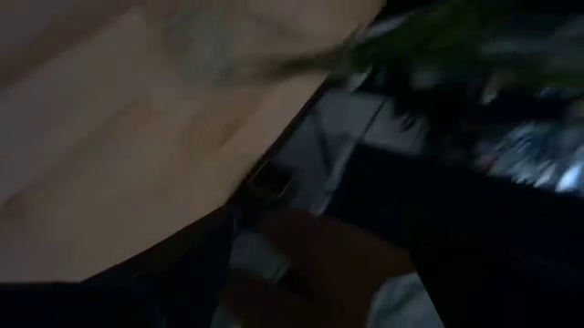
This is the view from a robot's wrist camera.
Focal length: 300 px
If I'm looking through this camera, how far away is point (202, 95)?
around 26.6 cm
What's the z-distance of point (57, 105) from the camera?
around 18.1 cm
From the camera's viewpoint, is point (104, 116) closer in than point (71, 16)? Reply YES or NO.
NO
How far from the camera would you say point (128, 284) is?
around 5.0 cm
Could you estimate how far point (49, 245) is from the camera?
around 20.0 cm
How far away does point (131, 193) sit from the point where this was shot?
around 23.7 cm
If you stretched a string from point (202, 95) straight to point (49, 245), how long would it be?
around 16.0 cm
